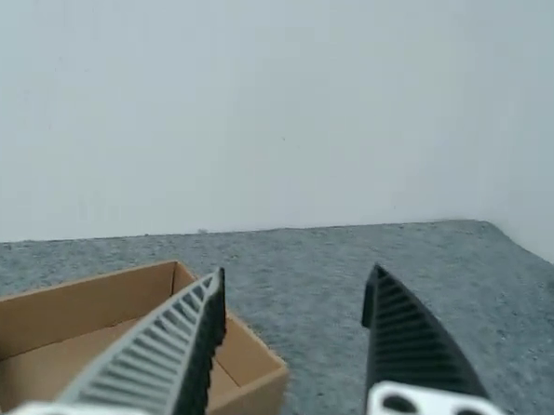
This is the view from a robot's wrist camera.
Operator: Depth reading at the point at 180,204?
A: 121.7 cm
B: 255.8 cm
C: 57.9 cm
Robot: C
Operator: is the point at 19,163 behind the point at 348,133 depth-wise
A: No
B: Yes
Robot: A
Operator: Tell me how far into the scene the point at 327,183 sits, measured from the camera.
A: 277.8 cm
B: 66.0 cm
C: 135.5 cm
Robot: B
Operator: The point at 413,46 closer than the point at 79,45?
A: No
B: Yes
Robot: A
Operator: How far is the point at 87,132 from me, looking through this camera?
A: 48.3 cm
B: 34.3 cm
Robot: A
